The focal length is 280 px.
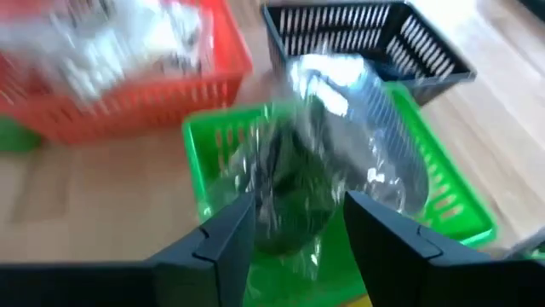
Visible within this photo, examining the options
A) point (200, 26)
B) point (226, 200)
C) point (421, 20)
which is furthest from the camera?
point (421, 20)

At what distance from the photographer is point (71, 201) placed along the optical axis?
0.178m

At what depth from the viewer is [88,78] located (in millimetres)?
144

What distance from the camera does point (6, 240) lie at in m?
0.162

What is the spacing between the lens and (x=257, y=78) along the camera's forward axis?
0.259 metres

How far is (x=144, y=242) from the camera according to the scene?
17.2 cm

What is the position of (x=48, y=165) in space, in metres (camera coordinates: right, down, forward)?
(-0.158, 0.008, 0.188)

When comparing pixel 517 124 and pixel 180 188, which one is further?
pixel 517 124

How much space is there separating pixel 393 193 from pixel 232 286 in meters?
0.095

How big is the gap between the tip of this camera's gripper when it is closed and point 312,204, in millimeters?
28

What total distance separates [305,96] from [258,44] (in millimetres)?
167

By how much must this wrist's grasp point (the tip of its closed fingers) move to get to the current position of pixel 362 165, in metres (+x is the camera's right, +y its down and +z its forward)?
(0.030, -0.013, 0.023)

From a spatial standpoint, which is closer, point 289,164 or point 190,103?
point 289,164

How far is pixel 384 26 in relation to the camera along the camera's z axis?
0.283 metres

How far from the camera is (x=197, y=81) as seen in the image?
0.581ft

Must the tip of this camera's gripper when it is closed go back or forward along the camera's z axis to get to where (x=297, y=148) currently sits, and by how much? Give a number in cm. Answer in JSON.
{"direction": "forward", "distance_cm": 2.8}

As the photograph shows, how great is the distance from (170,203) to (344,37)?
22.5 cm

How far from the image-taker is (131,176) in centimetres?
19.3

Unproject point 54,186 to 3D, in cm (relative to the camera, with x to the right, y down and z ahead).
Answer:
(-14.9, 2.2, 18.2)

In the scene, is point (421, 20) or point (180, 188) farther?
point (421, 20)

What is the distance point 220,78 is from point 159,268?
0.528 ft

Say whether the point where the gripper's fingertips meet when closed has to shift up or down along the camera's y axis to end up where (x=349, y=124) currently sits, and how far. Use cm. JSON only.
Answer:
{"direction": "up", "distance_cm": 3.4}

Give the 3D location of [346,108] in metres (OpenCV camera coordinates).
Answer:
(0.036, -0.024, 0.146)

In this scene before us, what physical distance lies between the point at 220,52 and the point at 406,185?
166mm

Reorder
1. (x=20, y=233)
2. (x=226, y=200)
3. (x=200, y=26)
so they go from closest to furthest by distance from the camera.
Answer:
(x=226, y=200)
(x=20, y=233)
(x=200, y=26)

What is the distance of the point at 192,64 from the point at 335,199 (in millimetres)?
141

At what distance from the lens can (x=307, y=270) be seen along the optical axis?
0.567ft
